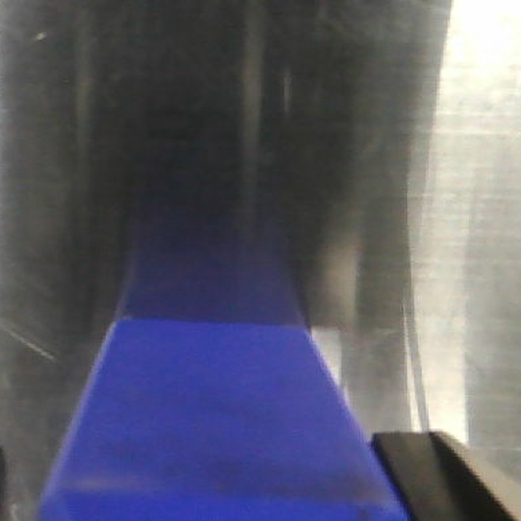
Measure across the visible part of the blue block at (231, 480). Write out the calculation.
Real size: about 4.3 cm
Edges: (50, 480), (386, 480)
Size in pixels = 386 - 50 = 336 px
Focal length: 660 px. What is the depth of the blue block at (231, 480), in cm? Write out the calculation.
Distance = focal length * real size / size in pixels = 660 * 4.3 / 336 = 8.4 cm
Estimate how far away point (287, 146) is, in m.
0.137
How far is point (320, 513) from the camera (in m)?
0.082
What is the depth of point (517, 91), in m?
0.134
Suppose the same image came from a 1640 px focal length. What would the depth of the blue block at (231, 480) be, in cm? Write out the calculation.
Distance = focal length * real size / size in pixels = 1640 * 4.3 / 336 = 21.0 cm
